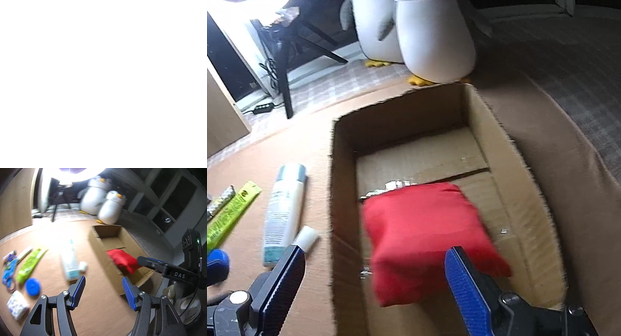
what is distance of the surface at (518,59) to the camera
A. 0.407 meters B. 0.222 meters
A
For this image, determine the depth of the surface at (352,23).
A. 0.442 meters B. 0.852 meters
A
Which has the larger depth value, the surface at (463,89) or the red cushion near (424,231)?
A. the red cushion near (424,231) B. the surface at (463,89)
B
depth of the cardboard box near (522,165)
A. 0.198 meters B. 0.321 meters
A
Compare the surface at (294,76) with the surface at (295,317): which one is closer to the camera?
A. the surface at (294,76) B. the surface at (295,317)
B
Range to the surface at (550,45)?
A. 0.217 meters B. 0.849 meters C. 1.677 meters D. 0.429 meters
D
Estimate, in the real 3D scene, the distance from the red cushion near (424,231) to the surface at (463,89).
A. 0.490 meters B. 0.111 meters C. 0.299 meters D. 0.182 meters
D
